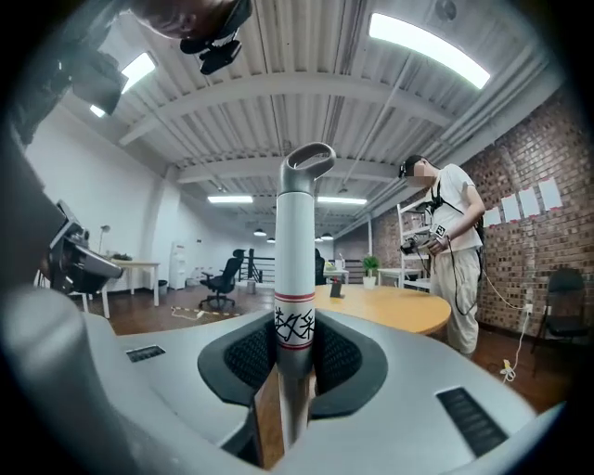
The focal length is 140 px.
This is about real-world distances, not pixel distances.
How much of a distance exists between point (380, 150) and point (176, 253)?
19.045 feet

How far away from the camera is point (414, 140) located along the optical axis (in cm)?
201.5

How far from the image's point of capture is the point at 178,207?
360.5cm

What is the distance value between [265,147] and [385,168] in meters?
2.812

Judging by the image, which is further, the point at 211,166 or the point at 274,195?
the point at 274,195

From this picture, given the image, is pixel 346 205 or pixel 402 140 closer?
pixel 402 140

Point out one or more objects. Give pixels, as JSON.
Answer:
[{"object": "white broom handle", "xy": [298, 242]}]

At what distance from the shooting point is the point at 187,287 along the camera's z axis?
3.689 metres

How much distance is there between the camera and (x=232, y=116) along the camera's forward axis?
72.52 inches

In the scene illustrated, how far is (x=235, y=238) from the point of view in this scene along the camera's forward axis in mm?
6934

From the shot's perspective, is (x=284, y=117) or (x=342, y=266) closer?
(x=284, y=117)

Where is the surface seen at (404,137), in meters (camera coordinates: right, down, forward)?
(2.080, -1.928, 2.027)

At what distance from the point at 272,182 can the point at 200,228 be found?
3.251m

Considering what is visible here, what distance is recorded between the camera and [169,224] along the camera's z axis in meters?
3.087

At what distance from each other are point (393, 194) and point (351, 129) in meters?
2.593

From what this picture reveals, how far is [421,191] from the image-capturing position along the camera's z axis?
103.15 inches

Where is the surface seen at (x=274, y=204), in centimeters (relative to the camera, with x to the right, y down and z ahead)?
(-94.4, -130.4, 563.9)

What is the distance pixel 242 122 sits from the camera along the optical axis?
2.012m
